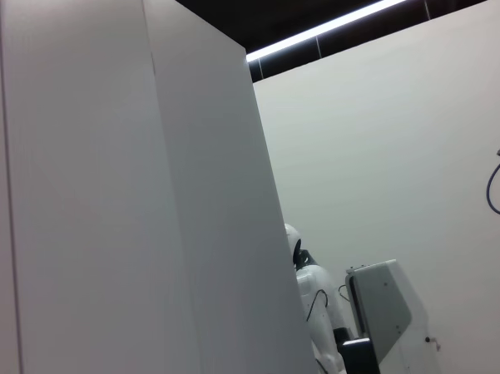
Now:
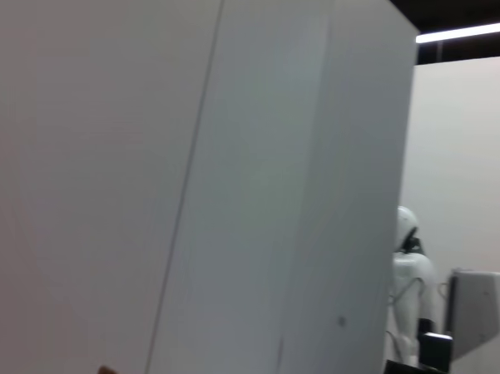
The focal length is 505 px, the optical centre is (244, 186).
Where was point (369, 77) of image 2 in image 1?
[216, 103]
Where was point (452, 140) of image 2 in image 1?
[305, 147]
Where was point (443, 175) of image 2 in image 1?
[307, 182]
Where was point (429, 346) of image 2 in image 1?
[353, 355]
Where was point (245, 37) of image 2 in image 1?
[55, 86]
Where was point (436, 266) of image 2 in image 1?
[330, 272]
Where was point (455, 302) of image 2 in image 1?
[361, 302]
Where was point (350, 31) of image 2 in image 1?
[181, 58]
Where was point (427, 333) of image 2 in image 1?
[345, 342]
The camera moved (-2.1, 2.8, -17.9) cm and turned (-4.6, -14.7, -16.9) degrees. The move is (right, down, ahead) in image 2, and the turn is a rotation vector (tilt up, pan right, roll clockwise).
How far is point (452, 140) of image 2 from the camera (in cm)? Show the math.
In image 1: (305, 147)
Lens distortion: small
Without the rotation = (305, 147) rotated by (4.6, 14.7, 16.9) degrees = (459, 143)
Shift in x = 459 - 452 = 7 px, too small to triangulate
Estimated depth ≈ 328.4 cm
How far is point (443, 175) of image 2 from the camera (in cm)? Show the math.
In image 1: (307, 182)
Lens distortion: small
Without the rotation = (307, 182) rotated by (4.6, 14.7, 16.9) degrees = (449, 180)
Shift in x = 449 - 443 = 6 px, too small to triangulate
Estimated depth ≈ 324.4 cm
